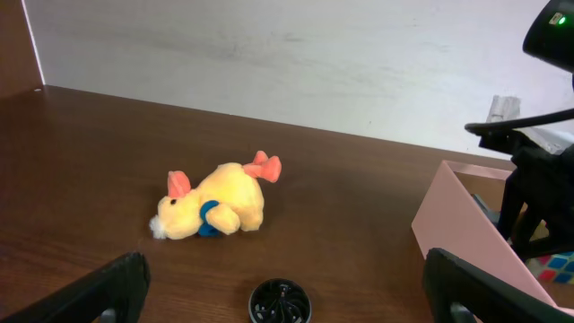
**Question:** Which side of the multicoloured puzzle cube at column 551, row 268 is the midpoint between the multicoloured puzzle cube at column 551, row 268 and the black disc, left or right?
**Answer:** Left

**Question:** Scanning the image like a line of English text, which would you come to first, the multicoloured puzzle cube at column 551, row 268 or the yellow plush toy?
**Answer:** The yellow plush toy

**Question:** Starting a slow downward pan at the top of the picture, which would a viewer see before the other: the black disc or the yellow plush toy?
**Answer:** The yellow plush toy

